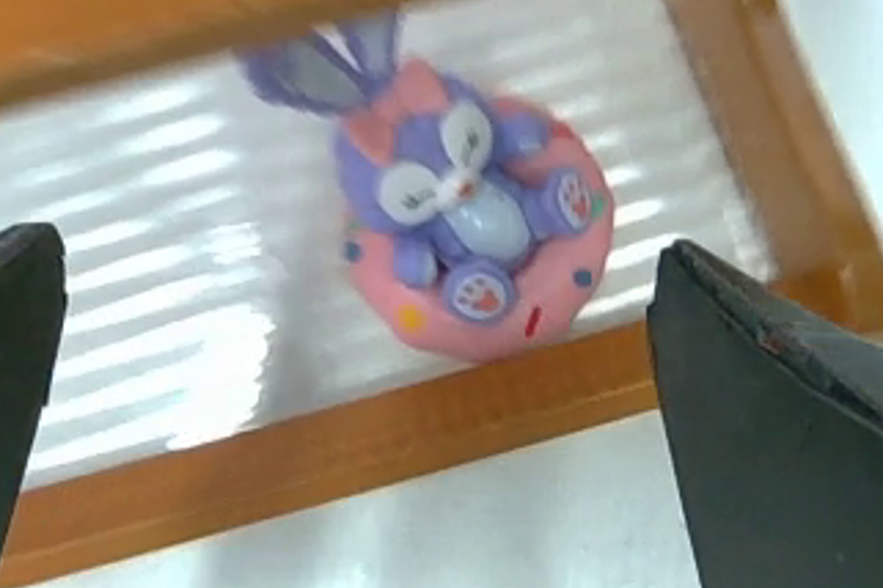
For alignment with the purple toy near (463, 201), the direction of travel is right.
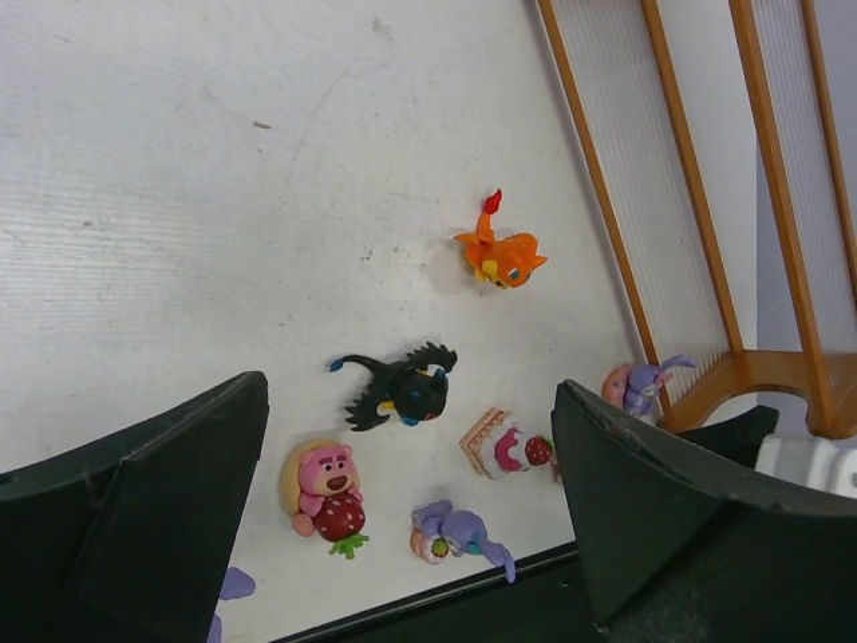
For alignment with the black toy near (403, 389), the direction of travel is left.
